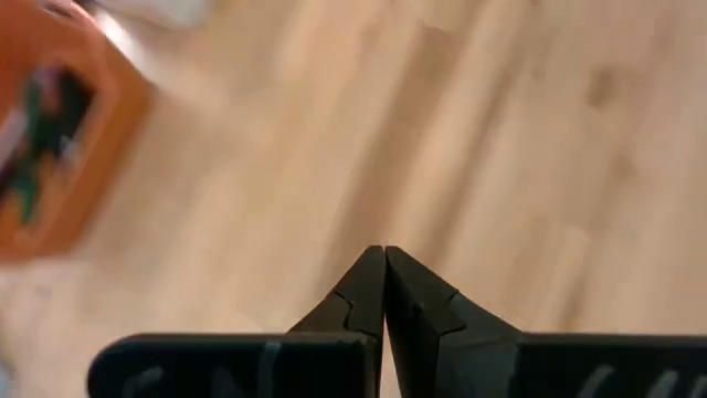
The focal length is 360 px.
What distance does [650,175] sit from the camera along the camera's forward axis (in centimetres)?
26.3

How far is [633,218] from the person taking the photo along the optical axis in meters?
0.260

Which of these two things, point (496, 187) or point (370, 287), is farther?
point (496, 187)

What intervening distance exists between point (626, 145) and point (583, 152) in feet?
0.104

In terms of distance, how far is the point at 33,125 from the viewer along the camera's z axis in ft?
1.027

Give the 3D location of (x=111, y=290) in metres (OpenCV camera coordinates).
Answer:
(-0.206, 0.074, 0.298)

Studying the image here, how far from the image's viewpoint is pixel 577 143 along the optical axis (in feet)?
0.898

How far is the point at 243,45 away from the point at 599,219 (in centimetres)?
32.6

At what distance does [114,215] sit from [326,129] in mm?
199

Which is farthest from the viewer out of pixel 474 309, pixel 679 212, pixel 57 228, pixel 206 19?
pixel 206 19

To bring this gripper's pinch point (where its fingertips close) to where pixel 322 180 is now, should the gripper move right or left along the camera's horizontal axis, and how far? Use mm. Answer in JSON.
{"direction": "left", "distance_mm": 38}

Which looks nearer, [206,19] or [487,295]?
[487,295]

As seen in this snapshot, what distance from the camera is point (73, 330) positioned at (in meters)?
0.296

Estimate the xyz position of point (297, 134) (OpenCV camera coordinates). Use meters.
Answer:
(-0.049, -0.057, 0.302)

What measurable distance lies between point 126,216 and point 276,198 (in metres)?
0.135

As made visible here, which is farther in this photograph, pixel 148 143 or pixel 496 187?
pixel 148 143

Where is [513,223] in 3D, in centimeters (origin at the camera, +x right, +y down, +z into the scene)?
(11.9, 1.7, 27.0)

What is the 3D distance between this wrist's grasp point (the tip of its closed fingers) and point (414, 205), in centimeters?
17.6

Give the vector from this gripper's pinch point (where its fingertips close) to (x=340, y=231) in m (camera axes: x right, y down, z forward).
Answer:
(-0.022, 0.004, 0.175)

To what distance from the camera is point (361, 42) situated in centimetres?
30.9

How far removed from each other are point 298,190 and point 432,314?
0.782 feet

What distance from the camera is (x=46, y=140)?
317 millimetres

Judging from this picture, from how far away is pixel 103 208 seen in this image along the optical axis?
310 mm

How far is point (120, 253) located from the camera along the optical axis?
0.992ft

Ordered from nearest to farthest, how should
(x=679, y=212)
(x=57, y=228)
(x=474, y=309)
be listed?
(x=474, y=309) < (x=679, y=212) < (x=57, y=228)

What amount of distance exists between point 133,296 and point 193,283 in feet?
0.179

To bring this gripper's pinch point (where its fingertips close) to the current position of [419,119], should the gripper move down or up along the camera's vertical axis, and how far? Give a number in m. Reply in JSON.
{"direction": "up", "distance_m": 0.086}
